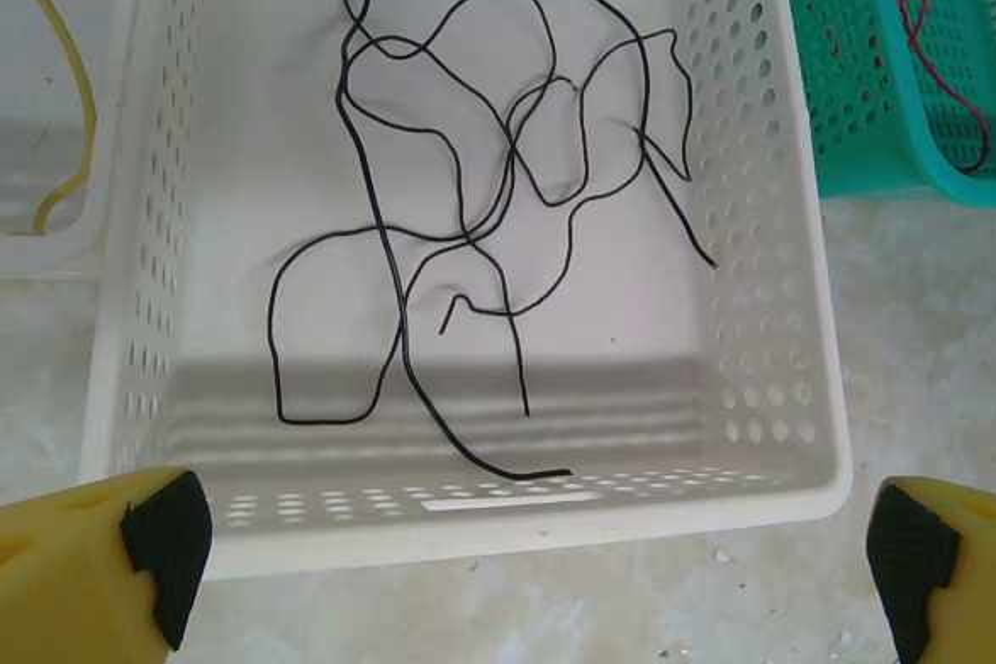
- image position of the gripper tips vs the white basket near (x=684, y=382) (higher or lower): Lower
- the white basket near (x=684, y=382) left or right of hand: Right
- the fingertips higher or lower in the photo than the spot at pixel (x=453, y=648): Higher
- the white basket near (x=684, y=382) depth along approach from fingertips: 19.9 centimetres
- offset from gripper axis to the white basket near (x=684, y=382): Right by 7.3 centimetres, then down by 12.5 centimetres
